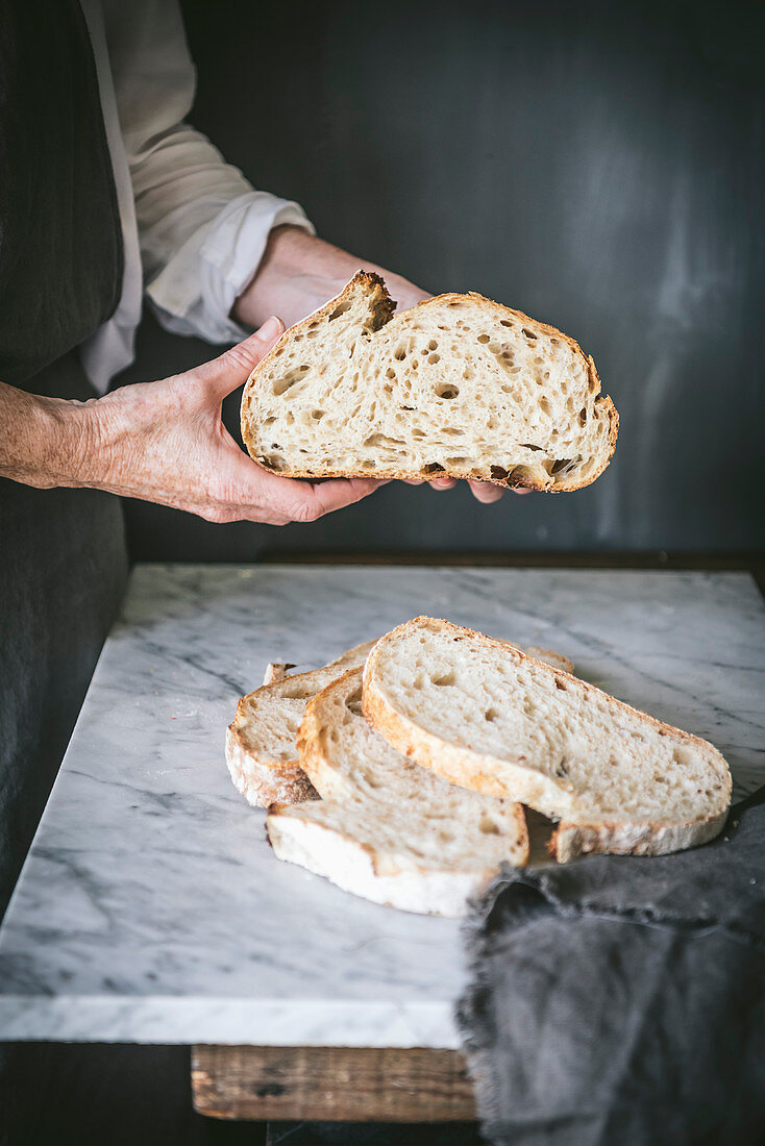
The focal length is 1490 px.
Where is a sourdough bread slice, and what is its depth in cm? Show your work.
Pixel: (426, 396)
Endpoints: (248, 381), (616, 413)
Size in pixels = √((616 − 248)² + (413 − 381)²) = 369 px
Actual size ≈ 21.4 cm
Distance from the camera = focal length × actual size / size in pixels = 1490 × 21.4 / 369 = 86.4 cm
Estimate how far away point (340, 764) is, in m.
0.773
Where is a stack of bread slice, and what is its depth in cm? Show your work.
Pixel: (461, 768)
Endpoints: (227, 754), (730, 778)
Size in pixels = √((730 − 227)² + (778 − 754)²) = 504 px
Actual size ≈ 26.3 cm
Distance from the camera = focal length × actual size / size in pixels = 1490 × 26.3 / 504 = 77.8 cm
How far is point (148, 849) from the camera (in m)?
0.762
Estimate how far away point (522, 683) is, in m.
0.831
